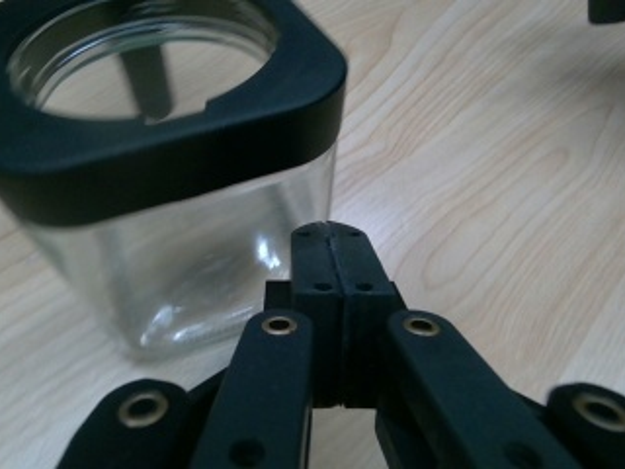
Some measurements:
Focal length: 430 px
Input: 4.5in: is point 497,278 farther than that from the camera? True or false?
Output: True
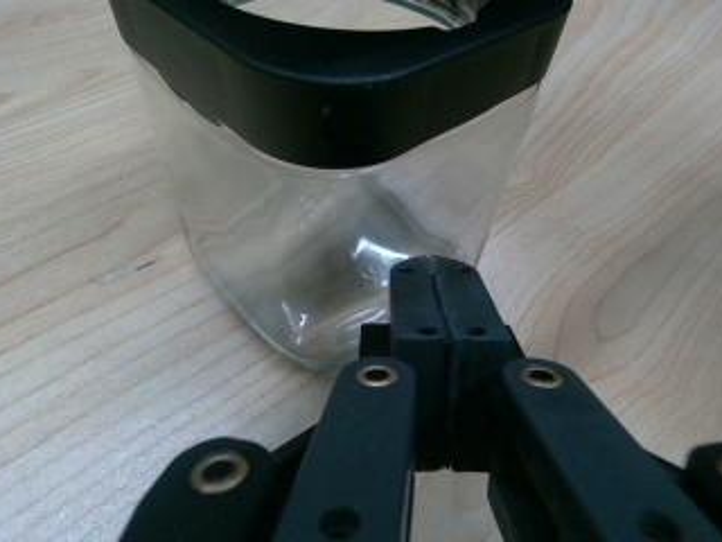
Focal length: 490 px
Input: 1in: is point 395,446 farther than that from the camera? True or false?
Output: True
